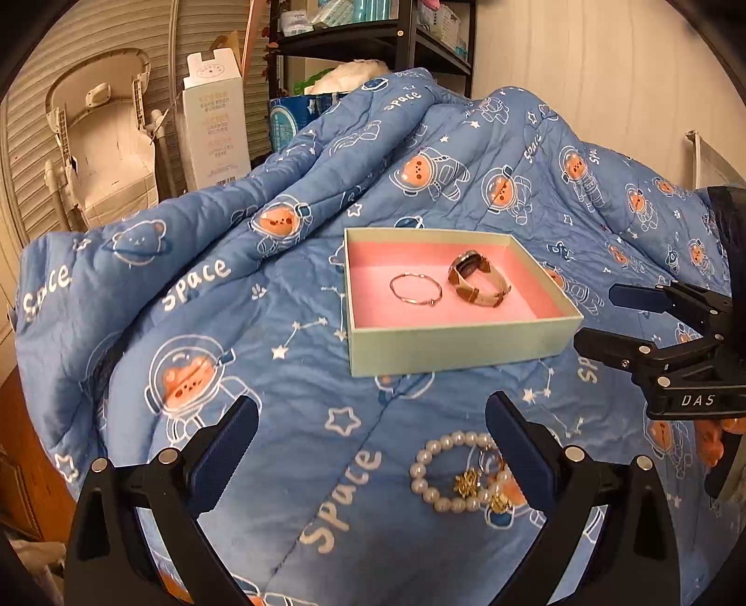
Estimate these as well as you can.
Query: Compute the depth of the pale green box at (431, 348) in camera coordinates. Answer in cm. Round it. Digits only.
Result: 19
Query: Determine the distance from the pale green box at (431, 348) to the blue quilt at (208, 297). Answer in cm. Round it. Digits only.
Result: 19
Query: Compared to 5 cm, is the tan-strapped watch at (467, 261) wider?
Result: yes
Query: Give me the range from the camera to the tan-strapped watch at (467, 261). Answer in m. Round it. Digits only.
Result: 0.28
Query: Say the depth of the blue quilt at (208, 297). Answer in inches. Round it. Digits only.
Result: 9
